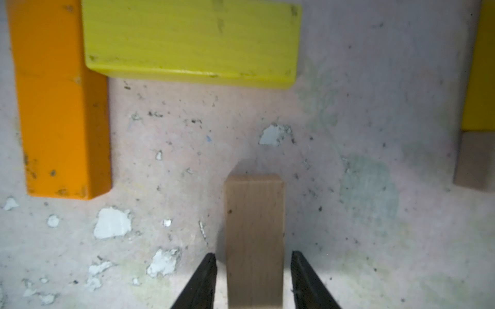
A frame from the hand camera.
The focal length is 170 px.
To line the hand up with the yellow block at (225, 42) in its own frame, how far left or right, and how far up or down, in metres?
left: 0.011 metres, up: 0.097 metres
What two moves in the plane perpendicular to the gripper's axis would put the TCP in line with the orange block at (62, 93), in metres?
left: 0.081 metres, up: 0.078 metres
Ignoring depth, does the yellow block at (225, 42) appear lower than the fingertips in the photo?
no
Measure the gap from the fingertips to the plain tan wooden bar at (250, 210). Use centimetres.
~3.5 centimetres
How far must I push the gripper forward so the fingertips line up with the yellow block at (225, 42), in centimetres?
~2.4 centimetres
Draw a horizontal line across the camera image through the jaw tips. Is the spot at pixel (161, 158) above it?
yes
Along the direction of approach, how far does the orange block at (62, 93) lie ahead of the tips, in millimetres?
~15 millimetres
